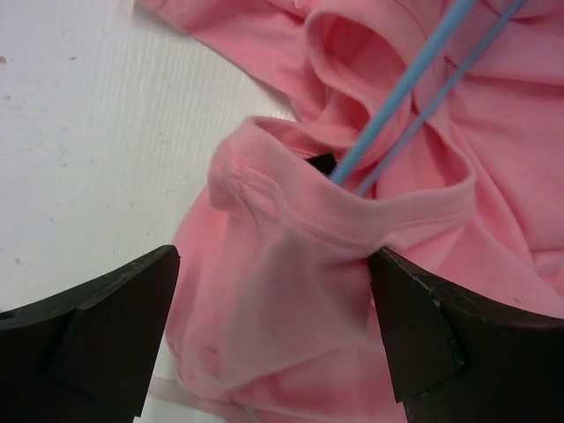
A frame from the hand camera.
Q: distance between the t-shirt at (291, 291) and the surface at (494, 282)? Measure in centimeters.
9.1
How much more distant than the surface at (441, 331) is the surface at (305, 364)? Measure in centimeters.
9.5
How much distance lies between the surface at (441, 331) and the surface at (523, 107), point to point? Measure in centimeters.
12.9
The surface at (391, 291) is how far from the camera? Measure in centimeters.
11.8
